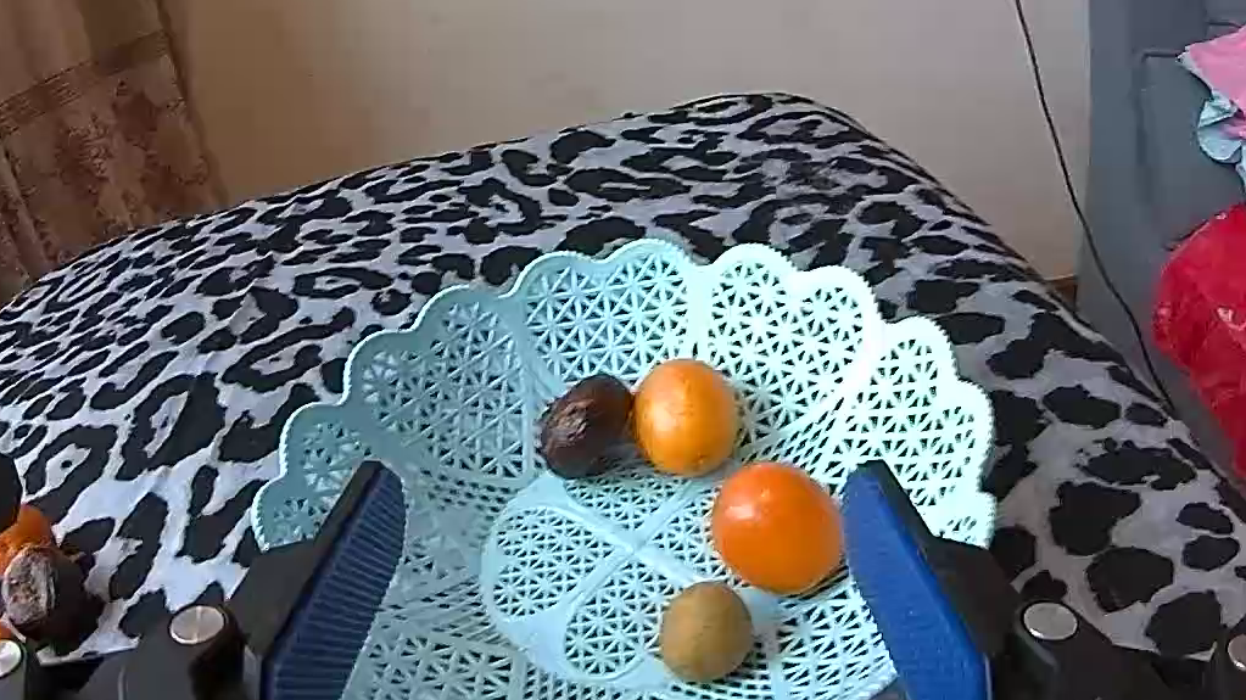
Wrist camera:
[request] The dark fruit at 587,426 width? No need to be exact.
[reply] About 3 centimetres.
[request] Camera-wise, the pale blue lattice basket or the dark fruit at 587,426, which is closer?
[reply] The pale blue lattice basket.
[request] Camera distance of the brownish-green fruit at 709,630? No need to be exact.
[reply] About 18 centimetres.
